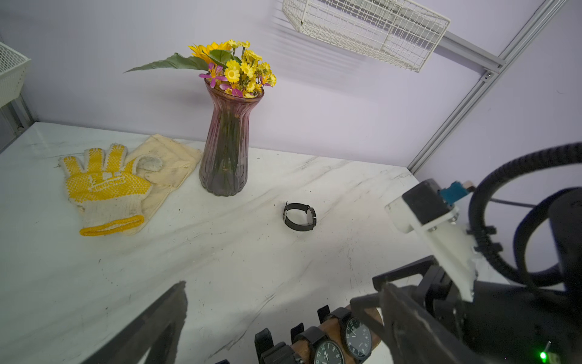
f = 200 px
What's the fingertip-to-target distance if the target is the vase at pixel (225,144)?
Answer:
32.5 cm
